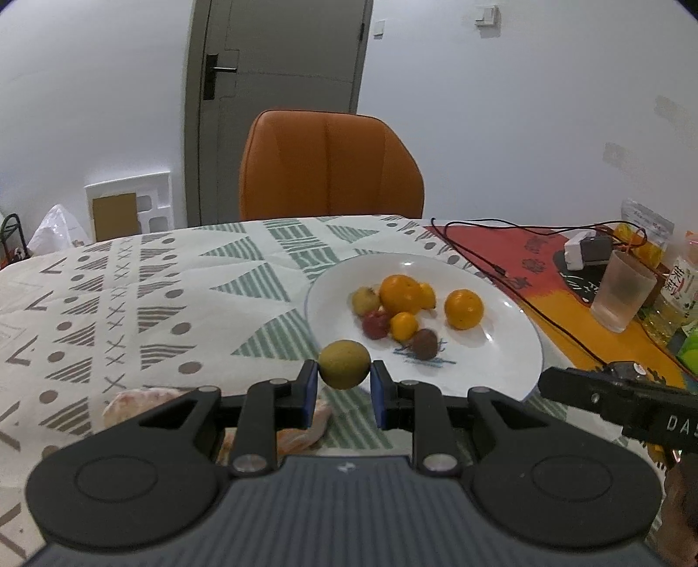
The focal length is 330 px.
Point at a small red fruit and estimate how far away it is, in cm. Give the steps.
Location: (376, 322)
Edges: (374, 339), (376, 310)
Size in pixels = sqrt((376 - 374)^2 + (339 - 310)^2) = 29 px
Actual size: about 2.5 cm
Depth = focal length * actual size / size in pixels = 330 * 2.5 / 29 = 28.4 cm
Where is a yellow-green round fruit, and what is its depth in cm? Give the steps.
Location: (345, 361)
Edges: (341, 340), (348, 388)
Size in pixels = sqrt((348 - 341)^2 + (388 - 340)^2) = 49 px
Actual size: about 2.2 cm
Depth = focal length * actual size / size in pixels = 330 * 2.2 / 49 = 14.8 cm
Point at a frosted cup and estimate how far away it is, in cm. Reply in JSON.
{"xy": [614, 288], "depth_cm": 33.6}
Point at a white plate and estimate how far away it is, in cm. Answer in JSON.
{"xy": [500, 355], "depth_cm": 26.4}
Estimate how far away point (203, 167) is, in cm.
138.6
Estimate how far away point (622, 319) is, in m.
0.336
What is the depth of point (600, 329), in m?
0.354
